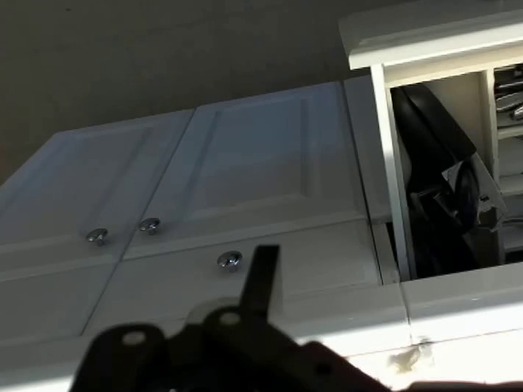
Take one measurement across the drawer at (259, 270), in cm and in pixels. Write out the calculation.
True span ~ 32.9 cm
Edges: (102, 297), (373, 251)
Span in the image = sqrt((373 - 102)**2 + (297 - 251)**2) = 275 px
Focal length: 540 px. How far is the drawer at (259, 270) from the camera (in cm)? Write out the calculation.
Distance = focal length * true span / span in the image = 540 * 32.9 / 275 = 64.6 cm
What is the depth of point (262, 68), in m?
1.22
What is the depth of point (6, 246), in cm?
81.0
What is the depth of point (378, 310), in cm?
53.4
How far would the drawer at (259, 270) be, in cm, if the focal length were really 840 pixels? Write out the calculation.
Distance = focal length * true span / span in the image = 840 * 32.9 / 275 = 100.5 cm
